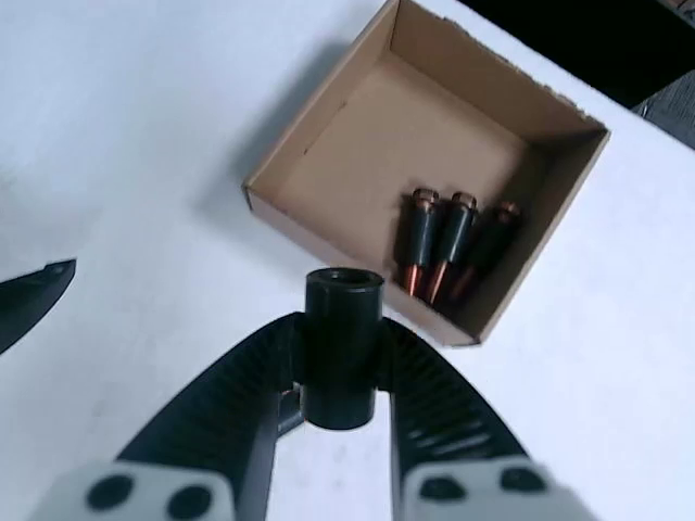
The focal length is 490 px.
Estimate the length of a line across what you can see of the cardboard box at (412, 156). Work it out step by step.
Physical size ≈ 15.1 cm
Edges: (317, 91), (543, 247)
Apparent size = √((543 - 317)² + (247 - 91)²) = 275 px
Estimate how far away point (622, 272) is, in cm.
32.7
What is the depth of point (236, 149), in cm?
31.6
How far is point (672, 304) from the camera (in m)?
0.326
